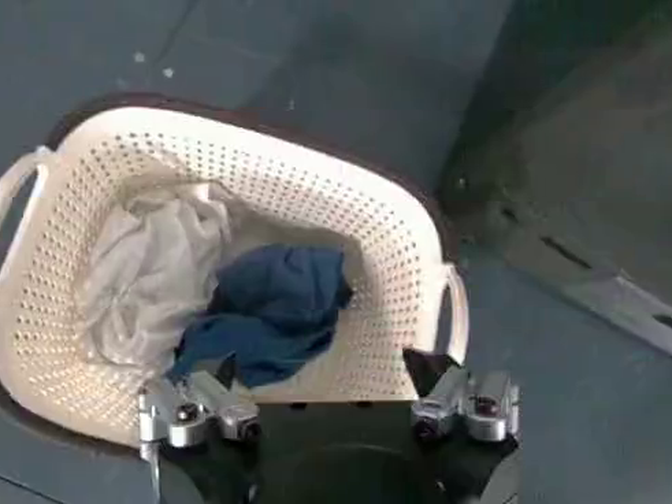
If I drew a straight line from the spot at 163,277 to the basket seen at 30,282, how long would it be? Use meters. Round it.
0.14 meters
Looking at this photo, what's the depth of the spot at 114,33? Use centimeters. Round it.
63 centimeters
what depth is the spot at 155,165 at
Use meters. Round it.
0.49 meters
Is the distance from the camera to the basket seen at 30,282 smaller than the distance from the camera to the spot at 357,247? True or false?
True
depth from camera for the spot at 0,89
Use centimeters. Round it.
58 centimeters
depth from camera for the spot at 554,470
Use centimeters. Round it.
64 centimeters
